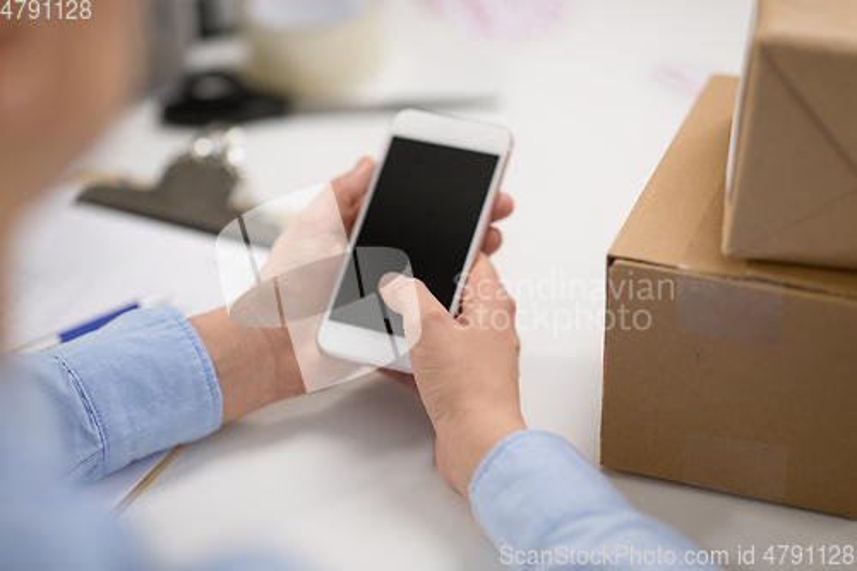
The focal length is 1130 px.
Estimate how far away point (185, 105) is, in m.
0.905
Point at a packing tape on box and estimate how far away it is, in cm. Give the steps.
Location: (729, 311)
Edges: (676, 299), (780, 321)
Apparent size = √((780 - 676)² + (321 - 299)²) = 106 px
Actual size ≈ 4.8 cm
Distance from the camera = focal length · actual size / apparent size = 1130 · 4.8 / 106 = 51.2 cm
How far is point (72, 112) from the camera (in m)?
0.421
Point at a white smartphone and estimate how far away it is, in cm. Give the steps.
Location: (415, 230)
Edges: (347, 357), (470, 120)
Apparent size = √((470 - 347)² + (357 - 120)²) = 267 px
Actual size ≈ 15.1 cm
Distance from the camera = focal length · actual size / apparent size = 1130 · 15.1 / 267 = 63.9 cm
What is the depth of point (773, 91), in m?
0.470
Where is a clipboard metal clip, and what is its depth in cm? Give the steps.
Location: (194, 187)
Edges: (77, 199), (244, 184)
Apparent size = √((244 - 77)² + (199 - 184)²) = 168 px
Actual size ≈ 11.7 cm
Distance from the camera = focal length · actual size / apparent size = 1130 · 11.7 / 168 = 78.7 cm
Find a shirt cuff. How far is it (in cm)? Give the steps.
Location: (141, 388)
Edges: (84, 479), (184, 318)
Apparent size = √((184 - 84)² + (479 - 318)²) = 190 px
Actual size ≈ 9.9 cm
Distance from the camera = focal length · actual size / apparent size = 1130 · 9.9 / 190 = 58.9 cm
